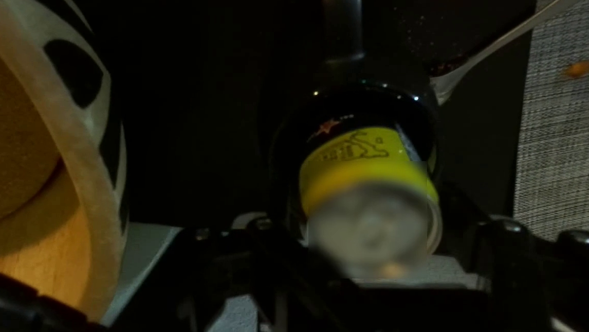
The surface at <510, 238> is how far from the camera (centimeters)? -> 11.6 centimetres
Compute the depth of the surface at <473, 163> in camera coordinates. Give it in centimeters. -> 31.5 centimetres
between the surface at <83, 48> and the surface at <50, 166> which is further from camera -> the surface at <50, 166>
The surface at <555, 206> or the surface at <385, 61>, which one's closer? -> the surface at <385, 61>
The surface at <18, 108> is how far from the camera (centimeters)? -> 23.6 centimetres
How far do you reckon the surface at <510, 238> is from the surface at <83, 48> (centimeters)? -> 16.2 centimetres
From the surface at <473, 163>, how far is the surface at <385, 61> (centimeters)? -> 18.2 centimetres
